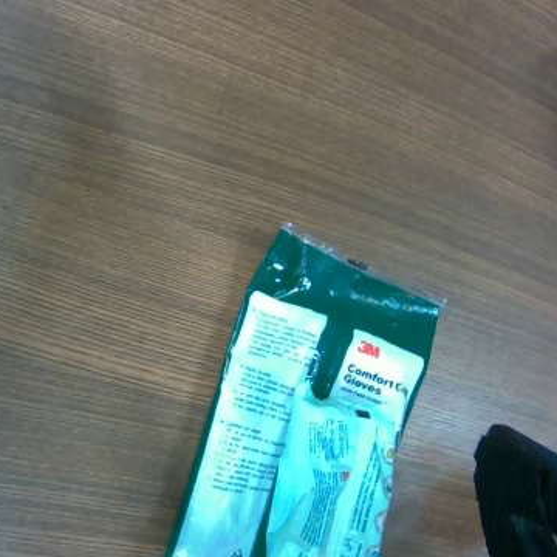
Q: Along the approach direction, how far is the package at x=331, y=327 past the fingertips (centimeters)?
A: about 19.9 centimetres
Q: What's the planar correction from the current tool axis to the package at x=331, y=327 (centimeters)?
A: right 7.3 centimetres / down 9.3 centimetres
